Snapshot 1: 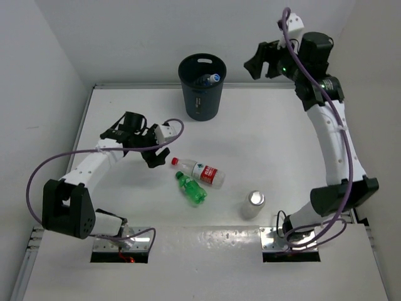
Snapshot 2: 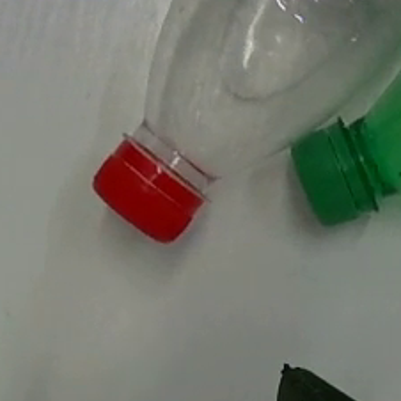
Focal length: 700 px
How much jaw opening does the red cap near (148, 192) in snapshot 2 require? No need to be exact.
2 cm
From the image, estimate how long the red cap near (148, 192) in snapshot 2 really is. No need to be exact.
3 cm
